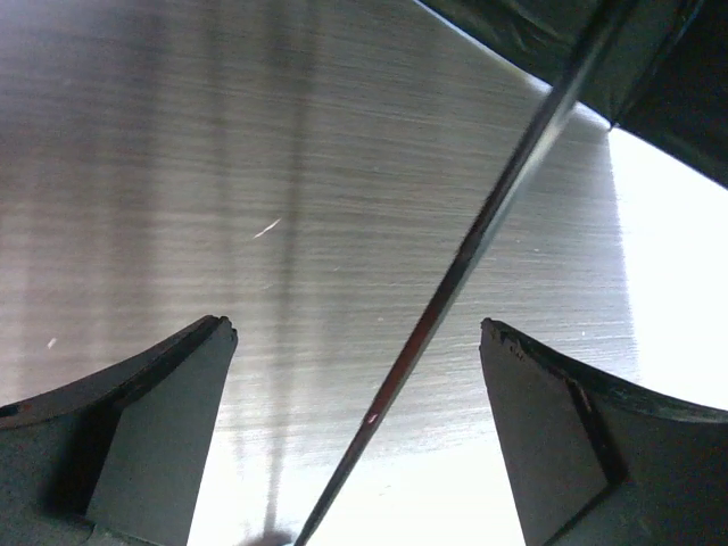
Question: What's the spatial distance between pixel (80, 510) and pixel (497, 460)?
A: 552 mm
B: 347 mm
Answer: B

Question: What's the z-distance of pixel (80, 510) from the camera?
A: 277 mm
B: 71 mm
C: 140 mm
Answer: B

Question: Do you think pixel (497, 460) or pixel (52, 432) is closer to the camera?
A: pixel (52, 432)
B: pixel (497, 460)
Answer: A

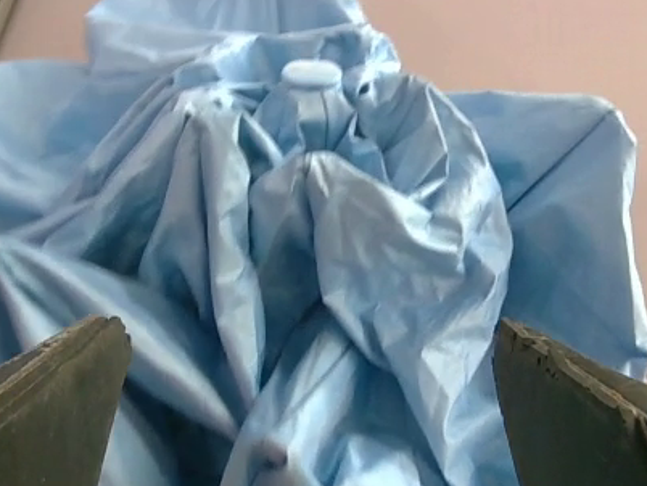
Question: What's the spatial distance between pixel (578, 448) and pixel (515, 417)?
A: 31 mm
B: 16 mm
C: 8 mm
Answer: A

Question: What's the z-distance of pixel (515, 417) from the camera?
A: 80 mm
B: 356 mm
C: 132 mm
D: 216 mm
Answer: C

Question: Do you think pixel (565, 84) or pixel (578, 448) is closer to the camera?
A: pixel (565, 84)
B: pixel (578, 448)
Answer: B

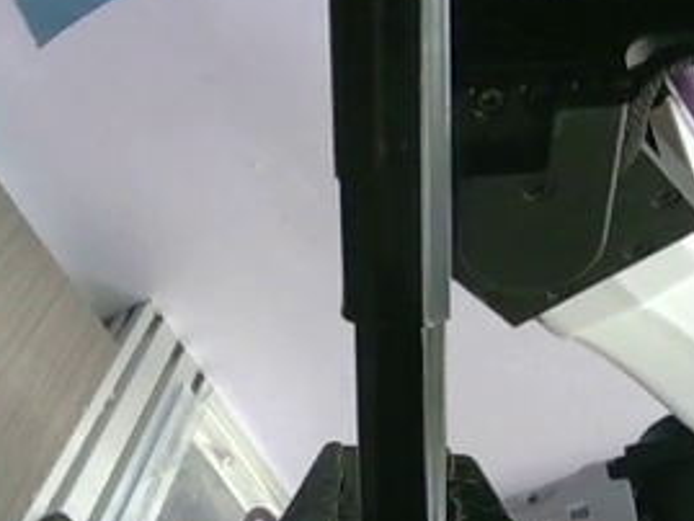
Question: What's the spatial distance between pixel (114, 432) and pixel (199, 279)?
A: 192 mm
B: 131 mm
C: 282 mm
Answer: B

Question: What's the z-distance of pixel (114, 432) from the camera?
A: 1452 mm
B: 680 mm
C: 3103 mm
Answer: B

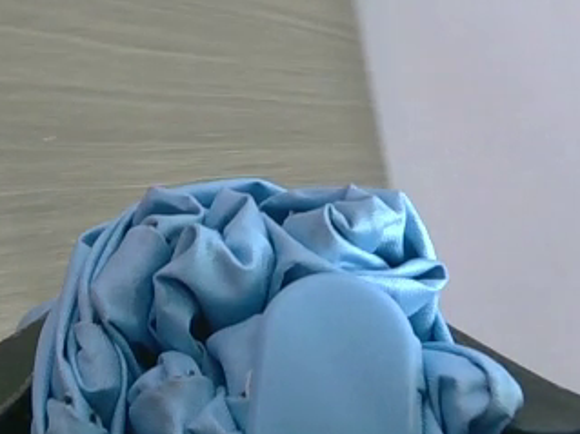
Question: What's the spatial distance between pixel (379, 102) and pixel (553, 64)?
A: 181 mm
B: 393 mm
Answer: A

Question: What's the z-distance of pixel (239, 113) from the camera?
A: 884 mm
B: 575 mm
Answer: B

